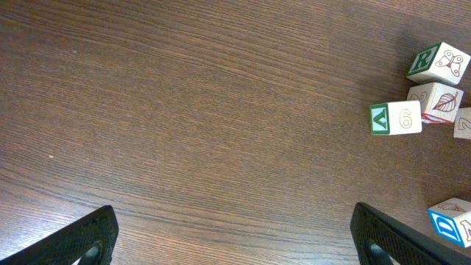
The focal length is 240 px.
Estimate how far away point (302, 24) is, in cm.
24.8
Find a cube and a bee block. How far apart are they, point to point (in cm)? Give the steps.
Cube: at (440, 62), depth ≈ 21.9 cm
Bee block: at (450, 213), depth ≈ 22.9 cm
Gap in the image plane ≈ 14.4 cm
Depth gap = 22.9 − 21.9 = 1.0 cm
Straight-line distance = √(gap in the image plane² + depth gap²) = √(14.4² + 1.0²) = 14.4 cm
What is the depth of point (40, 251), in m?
0.061
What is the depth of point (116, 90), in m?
0.242
